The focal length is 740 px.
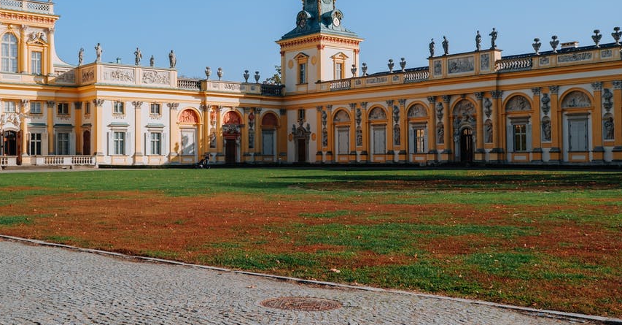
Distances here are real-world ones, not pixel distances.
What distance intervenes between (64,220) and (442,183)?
1676cm

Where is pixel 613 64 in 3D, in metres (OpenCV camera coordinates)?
(18.29, -5.91, 45.19)

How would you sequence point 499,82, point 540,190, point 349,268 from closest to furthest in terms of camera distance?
1. point 349,268
2. point 540,190
3. point 499,82

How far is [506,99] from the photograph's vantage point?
2010 inches

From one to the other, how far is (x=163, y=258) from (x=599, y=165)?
4016 centimetres

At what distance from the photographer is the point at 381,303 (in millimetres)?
7851

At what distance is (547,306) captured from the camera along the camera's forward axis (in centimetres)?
761

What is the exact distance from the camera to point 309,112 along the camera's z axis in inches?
2593

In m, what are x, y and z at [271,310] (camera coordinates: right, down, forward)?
(-0.40, 1.49, 7.58)

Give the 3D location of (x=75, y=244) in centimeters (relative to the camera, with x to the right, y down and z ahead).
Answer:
(-394, 137, 1243)

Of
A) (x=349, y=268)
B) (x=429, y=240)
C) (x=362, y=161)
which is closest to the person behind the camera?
(x=349, y=268)

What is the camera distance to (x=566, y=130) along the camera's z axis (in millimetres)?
47970

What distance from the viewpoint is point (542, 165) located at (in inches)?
1900

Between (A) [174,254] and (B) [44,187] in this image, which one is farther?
(B) [44,187]

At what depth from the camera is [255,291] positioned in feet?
28.0

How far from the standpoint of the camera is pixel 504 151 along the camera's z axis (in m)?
51.1

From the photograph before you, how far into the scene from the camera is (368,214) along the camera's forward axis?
16732mm

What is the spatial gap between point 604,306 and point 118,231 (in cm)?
931

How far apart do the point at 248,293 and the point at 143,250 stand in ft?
12.6

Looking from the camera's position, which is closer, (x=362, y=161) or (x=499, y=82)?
(x=499, y=82)

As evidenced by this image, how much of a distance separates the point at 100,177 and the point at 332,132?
28039 millimetres

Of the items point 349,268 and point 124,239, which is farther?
point 124,239

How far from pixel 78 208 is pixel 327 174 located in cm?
2246
